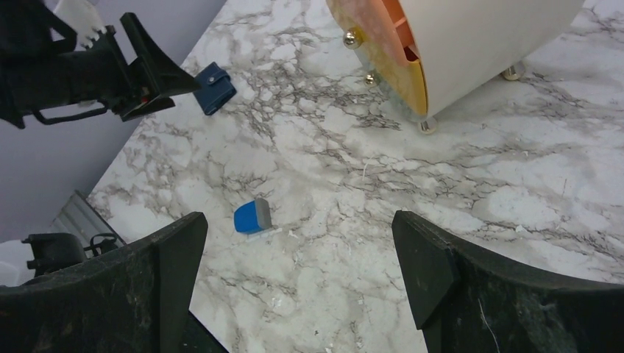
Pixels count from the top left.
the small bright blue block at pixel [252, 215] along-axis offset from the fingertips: 0.172 m
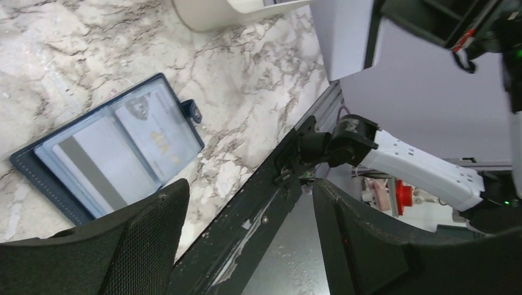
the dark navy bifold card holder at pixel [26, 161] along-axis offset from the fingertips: 0.039 m
